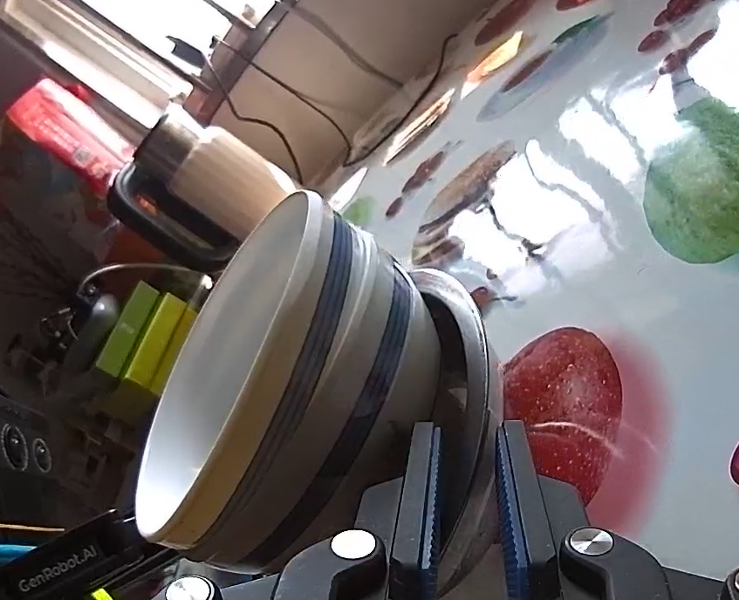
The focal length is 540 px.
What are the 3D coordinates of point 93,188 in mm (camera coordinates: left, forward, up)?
(468, 802, 181)

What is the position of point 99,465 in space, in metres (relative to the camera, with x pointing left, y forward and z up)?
(0.607, 1.040, -0.355)

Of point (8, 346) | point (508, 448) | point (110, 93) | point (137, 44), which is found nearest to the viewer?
point (508, 448)

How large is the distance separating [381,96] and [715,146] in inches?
25.94

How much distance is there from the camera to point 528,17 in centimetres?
45.1

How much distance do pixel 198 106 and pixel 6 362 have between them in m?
0.811

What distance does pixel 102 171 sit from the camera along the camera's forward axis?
811mm

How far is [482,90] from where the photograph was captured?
1.401 ft

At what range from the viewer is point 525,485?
9.2 centimetres

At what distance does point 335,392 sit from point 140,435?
0.922 metres

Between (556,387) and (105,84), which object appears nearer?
(556,387)

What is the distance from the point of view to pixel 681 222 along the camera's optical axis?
0.558 ft

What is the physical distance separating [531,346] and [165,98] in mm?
962

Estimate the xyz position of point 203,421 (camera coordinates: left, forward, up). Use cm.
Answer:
(6.0, 18.2, -4.3)

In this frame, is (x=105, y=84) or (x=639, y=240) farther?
(x=105, y=84)

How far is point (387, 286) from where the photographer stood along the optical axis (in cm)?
13.1

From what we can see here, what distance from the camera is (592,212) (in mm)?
219

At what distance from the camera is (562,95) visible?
301 mm

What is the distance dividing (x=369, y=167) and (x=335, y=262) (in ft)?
1.565

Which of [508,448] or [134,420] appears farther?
[134,420]

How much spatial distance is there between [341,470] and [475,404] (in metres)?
0.037

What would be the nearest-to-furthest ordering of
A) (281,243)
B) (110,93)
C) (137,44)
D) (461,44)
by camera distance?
(281,243)
(461,44)
(137,44)
(110,93)

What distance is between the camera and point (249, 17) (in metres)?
0.738
